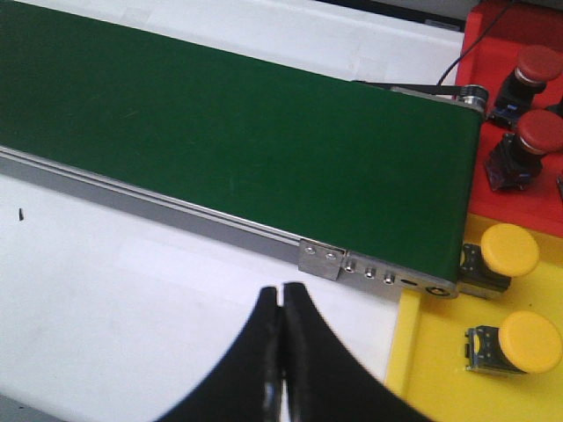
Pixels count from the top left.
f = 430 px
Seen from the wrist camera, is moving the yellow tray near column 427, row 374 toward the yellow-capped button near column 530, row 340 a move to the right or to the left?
right
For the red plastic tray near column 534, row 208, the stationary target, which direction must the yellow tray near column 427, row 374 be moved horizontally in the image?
right
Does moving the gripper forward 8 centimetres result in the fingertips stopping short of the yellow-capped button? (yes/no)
yes
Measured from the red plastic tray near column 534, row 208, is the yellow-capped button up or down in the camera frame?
down
